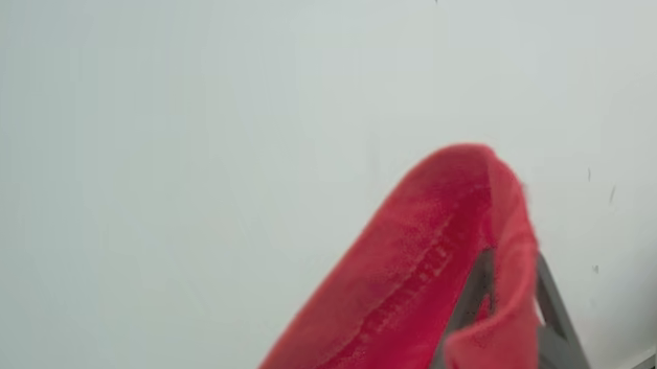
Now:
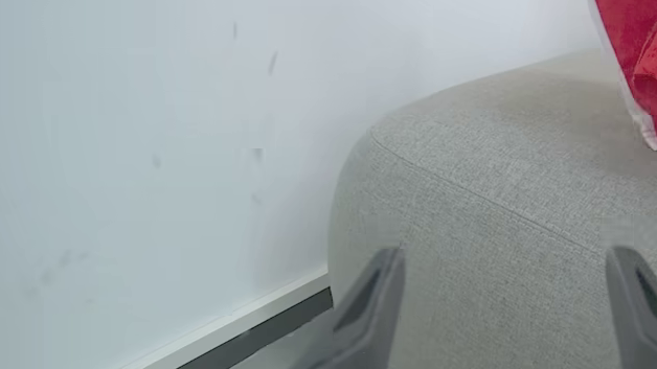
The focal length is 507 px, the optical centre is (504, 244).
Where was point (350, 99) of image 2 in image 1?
out of view
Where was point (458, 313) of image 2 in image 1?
out of view
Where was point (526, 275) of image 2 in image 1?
out of view
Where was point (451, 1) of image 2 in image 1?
out of view
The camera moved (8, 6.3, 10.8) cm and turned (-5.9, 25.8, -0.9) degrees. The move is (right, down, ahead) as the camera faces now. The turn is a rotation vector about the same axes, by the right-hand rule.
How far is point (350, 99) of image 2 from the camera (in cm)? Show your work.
Match in image 1: out of view, so can't triangulate
Estimated depth ≈ 58.6 cm
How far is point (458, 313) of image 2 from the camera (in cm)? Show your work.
Match in image 1: out of view, so can't triangulate
Estimated depth ≈ 39.6 cm
